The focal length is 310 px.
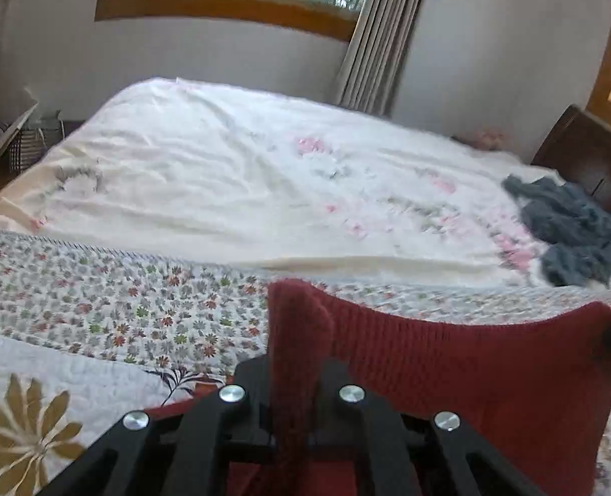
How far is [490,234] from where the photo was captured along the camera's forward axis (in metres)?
0.677

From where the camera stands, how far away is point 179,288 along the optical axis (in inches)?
13.82

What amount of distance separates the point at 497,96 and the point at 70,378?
222.2cm

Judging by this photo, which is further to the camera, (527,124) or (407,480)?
(527,124)

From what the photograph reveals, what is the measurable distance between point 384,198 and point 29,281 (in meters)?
0.686

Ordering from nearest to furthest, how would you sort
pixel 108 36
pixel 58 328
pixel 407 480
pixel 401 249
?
1. pixel 407 480
2. pixel 58 328
3. pixel 401 249
4. pixel 108 36

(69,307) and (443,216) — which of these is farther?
(443,216)

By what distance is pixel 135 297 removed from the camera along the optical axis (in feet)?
1.022

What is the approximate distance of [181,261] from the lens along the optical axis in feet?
1.254

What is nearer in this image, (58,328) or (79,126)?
(58,328)

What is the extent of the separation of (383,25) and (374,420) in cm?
166.4

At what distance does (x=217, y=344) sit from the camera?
0.305 m

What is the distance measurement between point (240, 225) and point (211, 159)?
0.732ft

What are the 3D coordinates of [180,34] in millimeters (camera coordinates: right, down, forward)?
(-636, -1138, 1244)

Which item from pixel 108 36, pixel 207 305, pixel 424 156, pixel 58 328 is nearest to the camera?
pixel 58 328

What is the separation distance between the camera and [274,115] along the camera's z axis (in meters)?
0.887

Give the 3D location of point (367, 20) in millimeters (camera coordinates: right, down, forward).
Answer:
(315, -1115, 1189)

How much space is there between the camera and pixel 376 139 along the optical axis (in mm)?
956

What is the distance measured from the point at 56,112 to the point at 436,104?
2197mm

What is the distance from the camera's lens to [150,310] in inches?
12.21

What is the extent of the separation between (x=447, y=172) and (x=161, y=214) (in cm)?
85.2

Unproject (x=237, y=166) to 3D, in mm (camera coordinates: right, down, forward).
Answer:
(-143, -175, 628)

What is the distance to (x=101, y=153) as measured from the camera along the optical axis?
531 mm
